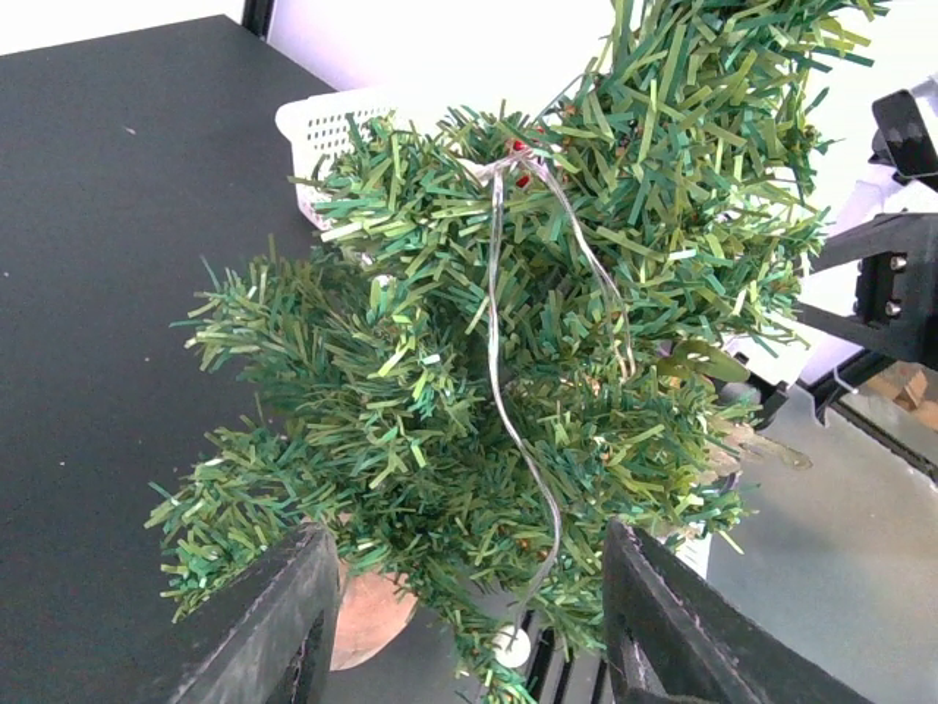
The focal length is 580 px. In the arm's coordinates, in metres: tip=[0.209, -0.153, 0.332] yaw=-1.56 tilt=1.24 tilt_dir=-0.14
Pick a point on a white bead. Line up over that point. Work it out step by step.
White bead: pixel (513, 646)
Spot straight below the gripper: below the picture
Error right in the picture ≈ 0.076 m
Error up in the picture ≈ 0.034 m
Picture right, in the arm's axes = (cos(yaw), sin(yaw)) = (cos(-1.56), sin(-1.56)) = (0.011, -1.000)
Picture up, in the arm's axes = (-sin(yaw), cos(yaw)) = (1.000, 0.011)
Move = error right × picture right + error up × picture up = 0.076 × (0.011, -1.000) + 0.034 × (1.000, 0.011) = (0.035, -0.076) m
Goal = tip + move = (0.209, -0.153) + (0.035, -0.076) = (0.244, -0.229) m
Distance to move = √(0.035² + (-0.076)²) = 0.084 m
Lined up before moving (within 0.02 m)? 0.084 ≥ 0.02, so no
